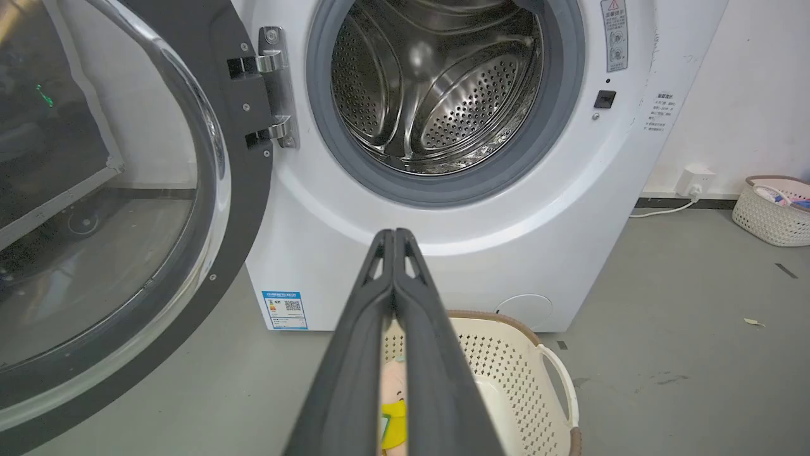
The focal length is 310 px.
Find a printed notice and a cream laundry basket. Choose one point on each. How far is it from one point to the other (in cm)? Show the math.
Printed notice: pixel (282, 301), depth ≈ 55.9 cm
Cream laundry basket: pixel (504, 350), depth ≈ 51.9 cm
Difference across the image ≈ 39.7 cm
Depth difference = 55.9 - 51.9 = 4.0 cm
Straight-line distance = sqrt(difference across the image^2 + depth difference^2) = sqrt(39.7^2 + 4.0^2) = 39.9 cm
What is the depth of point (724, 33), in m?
0.769
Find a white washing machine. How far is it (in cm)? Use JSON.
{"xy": [240, 132], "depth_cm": 32.0}
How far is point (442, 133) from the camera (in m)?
0.765
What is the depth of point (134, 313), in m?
0.271
